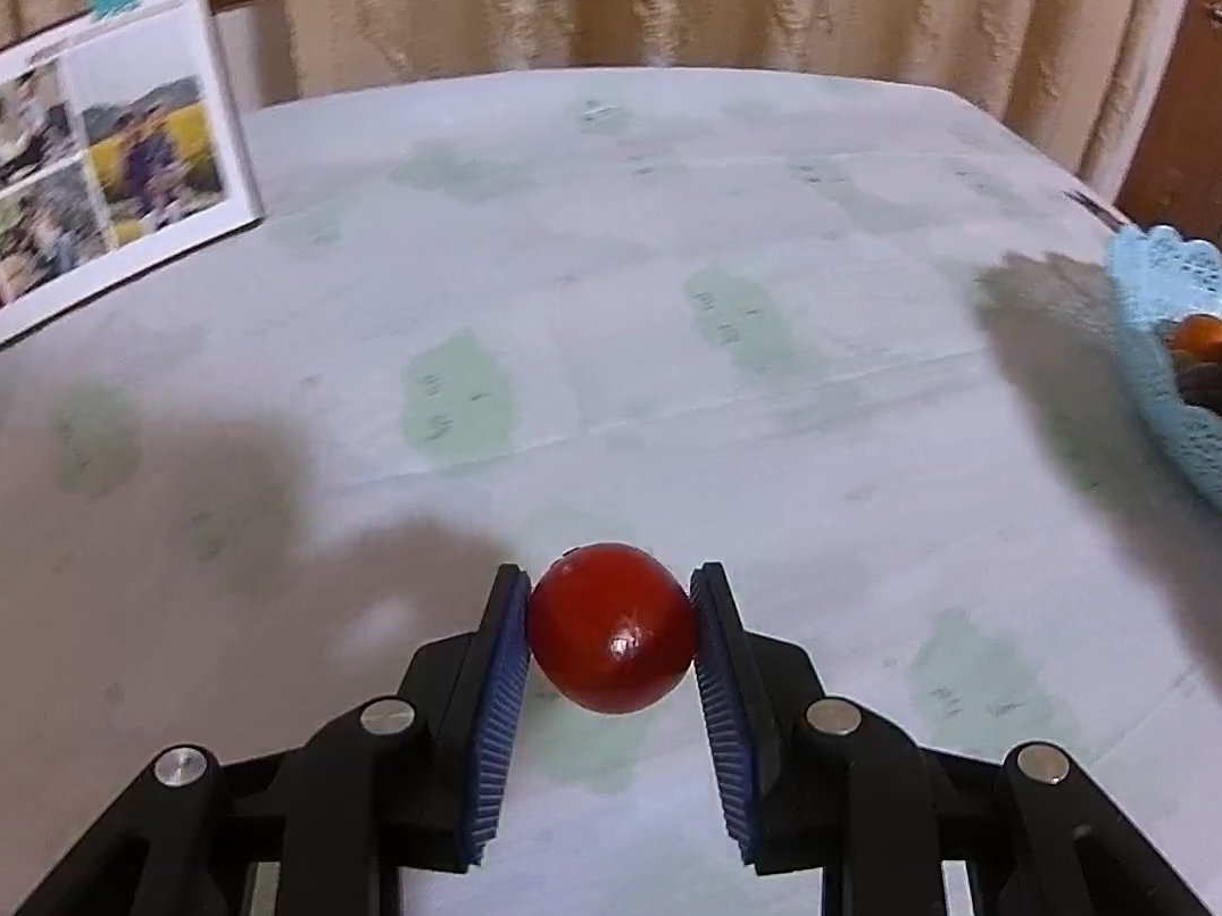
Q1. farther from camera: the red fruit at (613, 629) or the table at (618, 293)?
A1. The table.

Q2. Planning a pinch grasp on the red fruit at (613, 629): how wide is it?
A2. Approx. 2.9cm.

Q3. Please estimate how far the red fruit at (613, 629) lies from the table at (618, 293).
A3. Approx. 21.3cm.

